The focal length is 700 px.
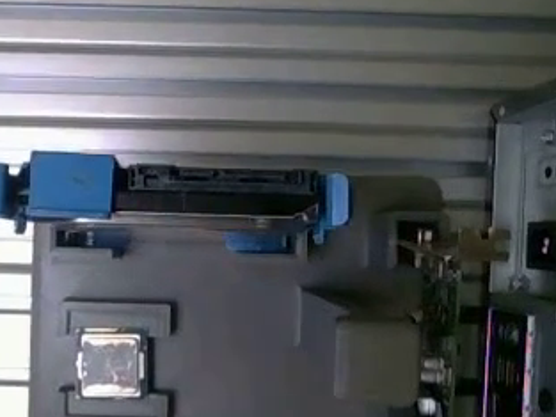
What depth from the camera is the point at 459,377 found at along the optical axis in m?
0.393

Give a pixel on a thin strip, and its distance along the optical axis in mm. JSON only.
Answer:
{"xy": [439, 338], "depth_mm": 313}

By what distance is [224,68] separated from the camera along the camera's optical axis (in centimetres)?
38.1

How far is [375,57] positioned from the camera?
0.391m

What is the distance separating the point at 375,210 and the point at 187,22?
0.467 feet

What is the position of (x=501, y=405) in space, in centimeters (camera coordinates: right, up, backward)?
(11.1, -9.9, -36.1)

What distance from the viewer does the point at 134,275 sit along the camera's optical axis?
362 mm

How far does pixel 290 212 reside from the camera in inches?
8.90

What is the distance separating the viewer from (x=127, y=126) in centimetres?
37.3

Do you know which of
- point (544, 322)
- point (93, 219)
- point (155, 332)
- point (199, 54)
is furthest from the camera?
point (199, 54)

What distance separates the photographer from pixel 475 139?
1.299 feet

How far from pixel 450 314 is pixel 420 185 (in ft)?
0.319

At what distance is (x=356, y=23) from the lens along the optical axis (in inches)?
15.36

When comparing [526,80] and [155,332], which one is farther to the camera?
[526,80]

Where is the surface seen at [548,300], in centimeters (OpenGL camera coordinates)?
(12.5, -4.4, -34.2)

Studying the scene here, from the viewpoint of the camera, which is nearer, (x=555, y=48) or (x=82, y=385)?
(x=82, y=385)

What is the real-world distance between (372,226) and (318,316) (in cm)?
6.4

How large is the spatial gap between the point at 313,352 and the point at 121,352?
101 millimetres
